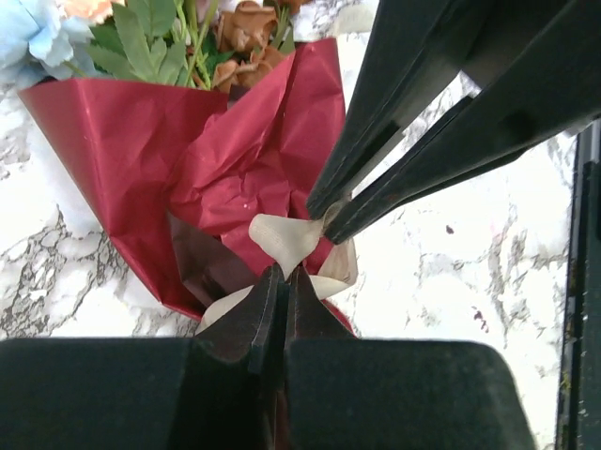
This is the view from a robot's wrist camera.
- Estimate the real-world distance between the point at x=325, y=168 and the point at x=301, y=57. No need to be exact.
- 15 centimetres
- Estimate the real-world distance between the point at x=44, y=426 and the point at x=486, y=181. No need to be exact.
- 41 centimetres
- Estimate the real-world distance between the point at x=87, y=95 and the point at x=368, y=301. No need to be exact.
- 23 centimetres
- the point at x=486, y=181 further from lens than the point at x=368, y=301
- yes
- How much extra depth does the point at x=46, y=316 have over the point at x=44, y=426? No need to be exact.
- 19 centimetres
- Depth to the point at x=325, y=168, please. No need to be exact.
- 13 centimetres
- Tell me whether the point at x=301, y=57 is closer to the camera than the point at x=87, y=95.
- no
